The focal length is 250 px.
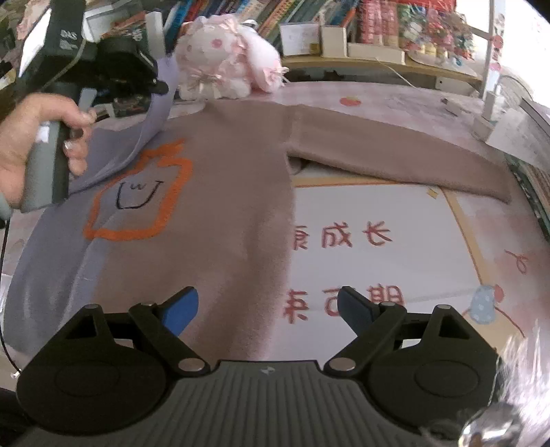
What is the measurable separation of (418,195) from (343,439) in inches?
10.18

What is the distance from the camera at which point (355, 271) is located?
0.639 ft

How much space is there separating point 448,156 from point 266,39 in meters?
0.449

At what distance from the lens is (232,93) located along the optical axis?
42.6 cm

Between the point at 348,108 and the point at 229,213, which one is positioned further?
the point at 348,108

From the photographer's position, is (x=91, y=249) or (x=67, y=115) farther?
(x=91, y=249)

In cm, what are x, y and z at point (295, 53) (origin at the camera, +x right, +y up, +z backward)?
(6.6, 38.9, -47.0)

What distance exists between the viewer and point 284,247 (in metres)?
0.207

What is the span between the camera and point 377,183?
252mm

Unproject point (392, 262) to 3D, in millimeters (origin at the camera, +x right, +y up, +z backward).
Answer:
(105, -28, -193)

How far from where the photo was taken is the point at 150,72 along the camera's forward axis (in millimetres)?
190

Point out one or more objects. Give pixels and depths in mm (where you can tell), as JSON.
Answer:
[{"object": "pink sleeve", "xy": [395, 154], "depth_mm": 274}, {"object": "lavender sleeve", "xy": [154, 113]}]

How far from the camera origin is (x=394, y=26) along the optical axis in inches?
14.49

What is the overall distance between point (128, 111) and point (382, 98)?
55.3 cm

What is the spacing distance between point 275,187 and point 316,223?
2.23 inches

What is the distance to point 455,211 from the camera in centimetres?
21.3

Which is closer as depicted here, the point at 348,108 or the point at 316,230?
the point at 316,230

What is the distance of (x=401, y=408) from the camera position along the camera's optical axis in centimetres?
3.7
